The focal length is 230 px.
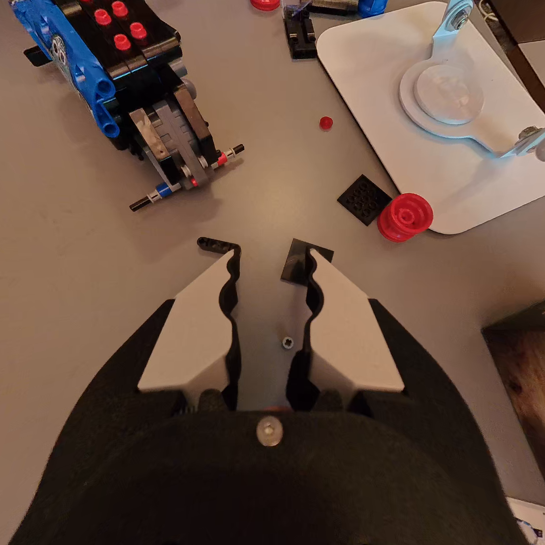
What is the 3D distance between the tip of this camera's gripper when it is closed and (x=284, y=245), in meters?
0.023

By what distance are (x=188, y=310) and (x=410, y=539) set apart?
7.9cm

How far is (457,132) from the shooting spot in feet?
0.638

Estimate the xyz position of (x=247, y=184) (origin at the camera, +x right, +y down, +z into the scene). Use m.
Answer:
(-0.020, -0.070, 0.182)

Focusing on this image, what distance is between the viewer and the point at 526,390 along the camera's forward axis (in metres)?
0.144

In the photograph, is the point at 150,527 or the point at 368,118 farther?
the point at 368,118

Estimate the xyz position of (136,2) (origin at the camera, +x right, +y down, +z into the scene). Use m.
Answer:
(-0.061, -0.121, 0.102)

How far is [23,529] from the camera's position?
0.040 meters

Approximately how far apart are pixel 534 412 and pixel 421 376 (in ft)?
0.507

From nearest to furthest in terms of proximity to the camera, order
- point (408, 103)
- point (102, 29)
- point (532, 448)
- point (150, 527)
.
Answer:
point (150, 527) < point (102, 29) < point (532, 448) < point (408, 103)

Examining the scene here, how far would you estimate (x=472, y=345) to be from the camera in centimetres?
16.4

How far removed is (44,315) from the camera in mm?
151

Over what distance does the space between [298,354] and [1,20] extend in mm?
381

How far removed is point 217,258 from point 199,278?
67mm

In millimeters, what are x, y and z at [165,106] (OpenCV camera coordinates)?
(-60, -93, 129)

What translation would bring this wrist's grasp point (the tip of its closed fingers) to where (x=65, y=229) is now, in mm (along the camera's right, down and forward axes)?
(-150, -16, 12)

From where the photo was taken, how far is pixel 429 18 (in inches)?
9.07

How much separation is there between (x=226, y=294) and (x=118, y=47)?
0.113 meters

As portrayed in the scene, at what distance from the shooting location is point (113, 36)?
9.7 cm

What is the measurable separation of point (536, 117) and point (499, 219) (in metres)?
0.113

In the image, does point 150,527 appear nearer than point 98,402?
Yes

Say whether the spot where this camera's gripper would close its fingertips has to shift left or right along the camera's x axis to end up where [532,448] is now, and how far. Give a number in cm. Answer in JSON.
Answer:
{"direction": "right", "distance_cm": 16.8}

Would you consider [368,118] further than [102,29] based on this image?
Yes

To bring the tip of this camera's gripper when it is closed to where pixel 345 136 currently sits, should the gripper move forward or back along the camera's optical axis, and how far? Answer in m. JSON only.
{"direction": "forward", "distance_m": 0.046}

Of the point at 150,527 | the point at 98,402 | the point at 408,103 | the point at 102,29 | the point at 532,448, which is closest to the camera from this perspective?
the point at 150,527

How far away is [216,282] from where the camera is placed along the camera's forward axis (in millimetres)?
101

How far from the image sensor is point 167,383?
2.45 inches
